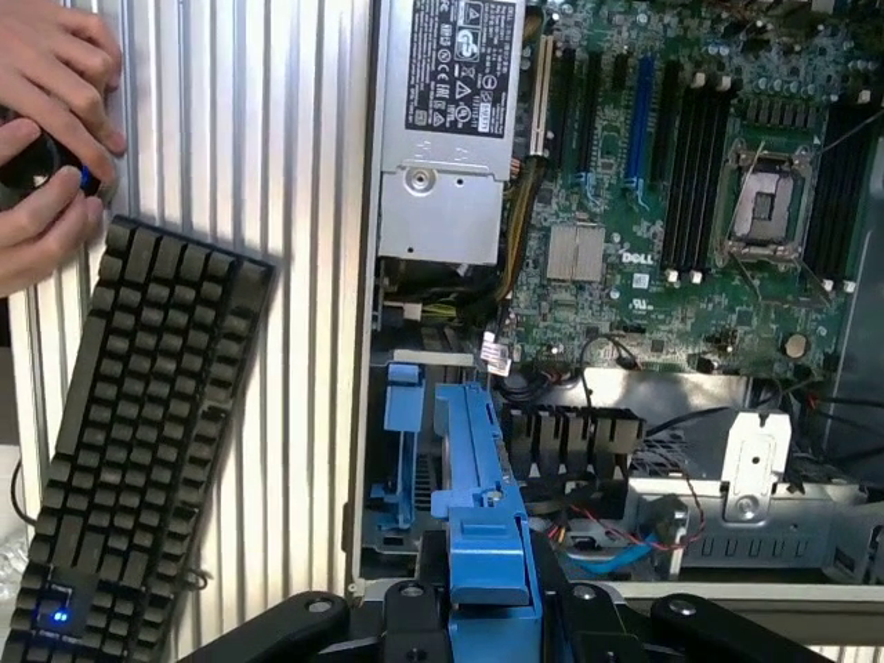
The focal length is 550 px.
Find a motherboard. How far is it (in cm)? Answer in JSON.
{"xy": [698, 231], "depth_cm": 44.6}
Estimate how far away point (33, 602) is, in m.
0.455
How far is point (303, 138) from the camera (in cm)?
43.5
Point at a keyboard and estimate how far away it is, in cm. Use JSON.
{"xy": [170, 330], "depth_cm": 42.0}
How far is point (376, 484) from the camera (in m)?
0.363
